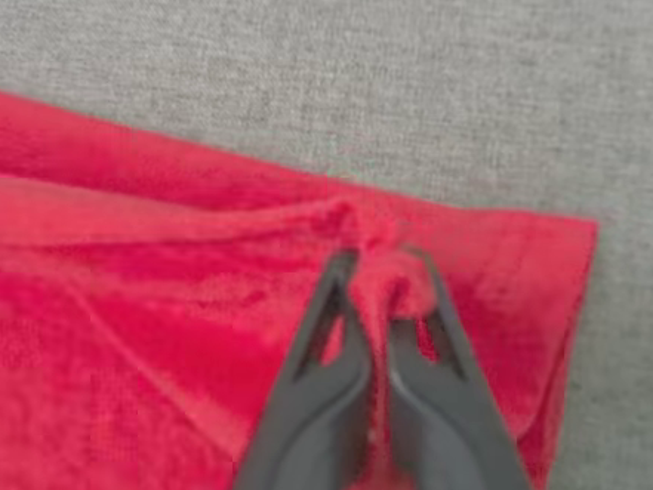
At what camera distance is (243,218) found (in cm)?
15.8

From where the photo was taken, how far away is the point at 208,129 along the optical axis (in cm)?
17.3

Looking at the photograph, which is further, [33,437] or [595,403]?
[33,437]

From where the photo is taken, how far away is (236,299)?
0.162 meters

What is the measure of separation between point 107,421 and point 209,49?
0.298 feet

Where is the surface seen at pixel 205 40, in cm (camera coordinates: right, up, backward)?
(-3.0, 5.0, -17.8)

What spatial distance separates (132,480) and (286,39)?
10.8 cm

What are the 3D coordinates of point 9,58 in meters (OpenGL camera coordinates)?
(-0.081, 0.048, -0.188)

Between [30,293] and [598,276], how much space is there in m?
0.131

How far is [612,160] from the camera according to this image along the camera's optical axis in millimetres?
154

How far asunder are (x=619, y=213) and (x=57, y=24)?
14.5 centimetres

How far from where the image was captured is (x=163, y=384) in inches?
6.55

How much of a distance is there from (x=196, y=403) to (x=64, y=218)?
0.167ft

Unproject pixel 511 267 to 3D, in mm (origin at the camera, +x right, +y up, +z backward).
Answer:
(39, -5, -151)

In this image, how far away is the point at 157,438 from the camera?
0.166 meters

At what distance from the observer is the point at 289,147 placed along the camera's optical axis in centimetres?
16.8

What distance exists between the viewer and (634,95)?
0.155 m

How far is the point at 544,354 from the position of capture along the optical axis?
0.147 metres
